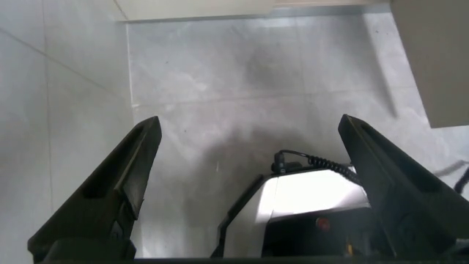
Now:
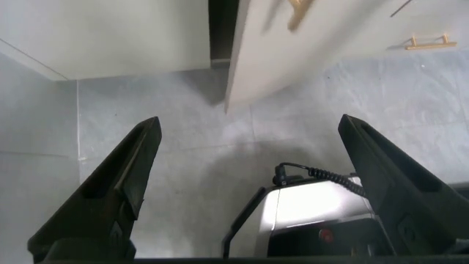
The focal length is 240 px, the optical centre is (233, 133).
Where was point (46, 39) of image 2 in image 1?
out of view
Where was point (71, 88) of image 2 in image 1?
[124, 32]
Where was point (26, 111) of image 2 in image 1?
[98, 44]
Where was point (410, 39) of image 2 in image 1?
out of view
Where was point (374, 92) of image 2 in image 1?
hidden
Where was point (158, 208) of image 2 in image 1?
[210, 156]
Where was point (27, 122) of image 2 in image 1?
[99, 56]
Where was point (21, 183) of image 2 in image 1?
[99, 115]
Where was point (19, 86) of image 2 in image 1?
[94, 17]
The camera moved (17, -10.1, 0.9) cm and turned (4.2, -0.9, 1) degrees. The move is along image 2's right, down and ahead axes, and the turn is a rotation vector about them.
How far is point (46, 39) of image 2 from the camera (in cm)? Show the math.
Same point in image 1: out of view, so can't triangulate
Estimated depth ~ 42.8 cm
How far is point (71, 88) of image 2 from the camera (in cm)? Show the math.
Same point in image 1: (124, 32)
Lens distortion: small
Corrected for the turn = (124, 32) rotated by (-4.2, 0.9, -1) degrees = (130, 55)
Disparity in x = 130 - 71 = 59 px
Pixels from centre = 130 - 233 = -103 px
Depth = (focal length * move right - pixels from centre * move ahead) / disparity = (240 * 17 - (-103) * 0.9) / 59 = (4080 - (-92.7)) / 59 = 4172.7 / 59 = 70.7 cm
